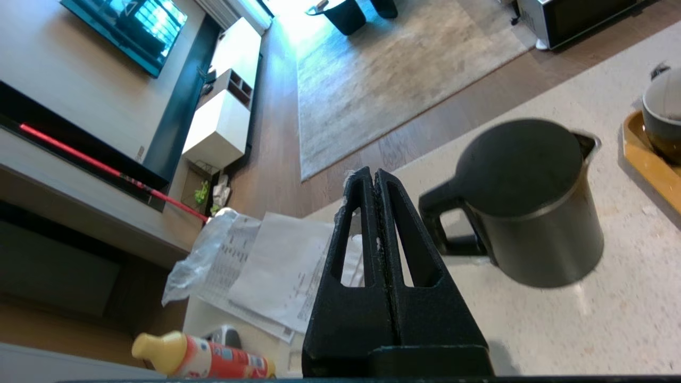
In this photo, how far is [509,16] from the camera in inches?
77.37

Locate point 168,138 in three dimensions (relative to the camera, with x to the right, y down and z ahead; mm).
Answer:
(-1351, -441, 2712)

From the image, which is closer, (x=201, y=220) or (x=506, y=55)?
(x=506, y=55)

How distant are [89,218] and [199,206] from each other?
0.80 m

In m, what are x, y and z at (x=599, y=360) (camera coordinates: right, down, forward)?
(0.286, 0.183, 0.364)

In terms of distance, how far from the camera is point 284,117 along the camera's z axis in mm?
2936

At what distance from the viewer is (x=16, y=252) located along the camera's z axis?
2310 mm

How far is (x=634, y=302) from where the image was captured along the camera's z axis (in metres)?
0.37

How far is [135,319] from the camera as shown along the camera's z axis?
2527mm

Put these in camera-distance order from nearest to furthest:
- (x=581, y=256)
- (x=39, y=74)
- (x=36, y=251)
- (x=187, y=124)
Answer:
(x=581, y=256) < (x=39, y=74) < (x=36, y=251) < (x=187, y=124)

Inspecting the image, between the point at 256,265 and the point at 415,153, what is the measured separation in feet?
4.31

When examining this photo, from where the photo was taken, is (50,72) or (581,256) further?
(50,72)

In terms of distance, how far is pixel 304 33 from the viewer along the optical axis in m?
3.67

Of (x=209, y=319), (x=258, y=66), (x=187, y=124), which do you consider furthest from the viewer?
(x=258, y=66)

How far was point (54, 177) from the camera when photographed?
1.84 meters

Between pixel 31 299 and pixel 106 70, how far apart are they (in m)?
1.66

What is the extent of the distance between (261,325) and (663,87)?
0.71m

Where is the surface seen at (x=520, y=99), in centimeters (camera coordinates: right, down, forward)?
(87.9, -45.1, 162.9)

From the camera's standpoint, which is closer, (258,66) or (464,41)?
(464,41)

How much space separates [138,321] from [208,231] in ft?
7.17

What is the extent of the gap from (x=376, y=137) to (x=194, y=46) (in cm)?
252.6

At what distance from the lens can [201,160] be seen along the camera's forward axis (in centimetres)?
277.7

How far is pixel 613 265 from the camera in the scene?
400 mm
